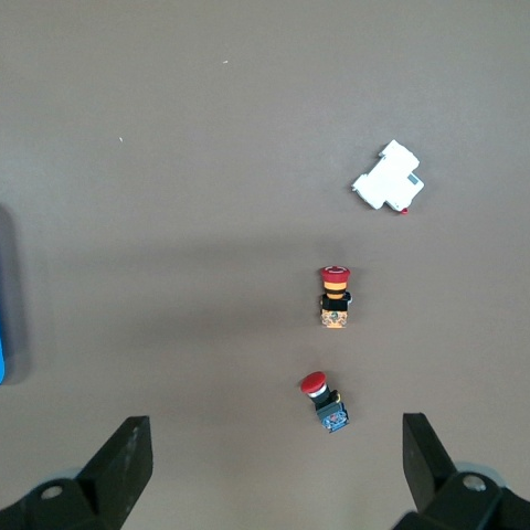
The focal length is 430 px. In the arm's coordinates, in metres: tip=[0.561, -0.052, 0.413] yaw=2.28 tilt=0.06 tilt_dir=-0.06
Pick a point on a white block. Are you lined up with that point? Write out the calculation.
White block: pixel (388, 178)
Spot straight below the gripper: (307, 261)
Error right in the image ~ 0.100 m
Error up in the image ~ 0.105 m
Image right, in the arm's axes = (cos(yaw), sin(yaw)) = (cos(2.28), sin(2.28)) = (-0.651, 0.759)
Image up, in the arm's axes = (-sin(yaw), cos(yaw)) = (-0.759, -0.651)
Move = error right * image right + error up * image up = 0.100 * (-0.651, 0.759) + 0.105 * (-0.759, -0.651) = (-0.145, 0.008) m
New position = tip + move = (0.561, -0.052) + (-0.145, 0.008) = (0.416, -0.044) m
Length of the move = sqrt((-0.145)**2 + 0.008**2) = 0.145 m
Lined up (within 0.02 m)? 0.145 >= 0.02, so no
